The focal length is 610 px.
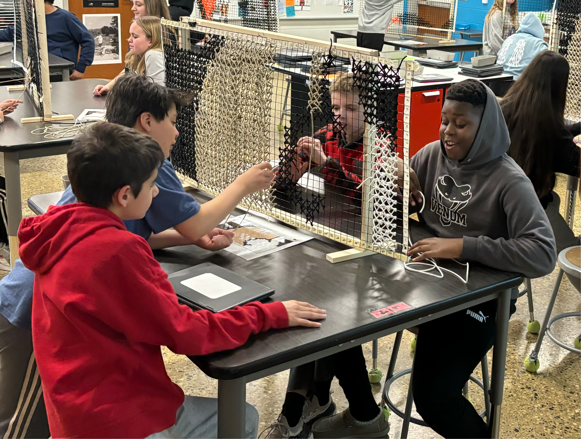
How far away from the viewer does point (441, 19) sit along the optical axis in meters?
7.35

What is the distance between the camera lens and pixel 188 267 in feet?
5.24

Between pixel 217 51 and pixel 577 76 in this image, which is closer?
pixel 217 51

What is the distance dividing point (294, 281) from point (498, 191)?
23.4 inches

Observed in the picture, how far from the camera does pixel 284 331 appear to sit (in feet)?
4.22

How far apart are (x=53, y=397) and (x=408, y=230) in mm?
980

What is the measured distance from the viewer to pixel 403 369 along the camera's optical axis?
2.34m

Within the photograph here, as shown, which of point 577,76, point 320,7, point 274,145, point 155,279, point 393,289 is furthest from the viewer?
point 320,7

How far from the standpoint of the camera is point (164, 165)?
1589 millimetres

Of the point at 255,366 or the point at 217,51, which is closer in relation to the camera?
the point at 255,366

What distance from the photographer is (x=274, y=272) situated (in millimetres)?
1568

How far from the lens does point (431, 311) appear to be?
4.61 feet

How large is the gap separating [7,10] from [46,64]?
323cm

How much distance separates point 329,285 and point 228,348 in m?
0.38

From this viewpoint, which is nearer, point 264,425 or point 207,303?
point 207,303

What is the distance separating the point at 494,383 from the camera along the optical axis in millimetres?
1660

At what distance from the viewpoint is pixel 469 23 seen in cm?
836

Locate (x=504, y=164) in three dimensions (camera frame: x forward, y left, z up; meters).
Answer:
(1.65, -0.57, 0.15)

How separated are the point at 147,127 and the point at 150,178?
40 cm

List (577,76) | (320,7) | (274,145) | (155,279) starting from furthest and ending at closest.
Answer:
1. (320,7)
2. (577,76)
3. (274,145)
4. (155,279)

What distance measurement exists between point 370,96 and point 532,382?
138 centimetres

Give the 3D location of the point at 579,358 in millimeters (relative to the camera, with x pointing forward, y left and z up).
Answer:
(2443, -1154, -552)

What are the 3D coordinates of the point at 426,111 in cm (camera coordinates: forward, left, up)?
(402, -89, 71)
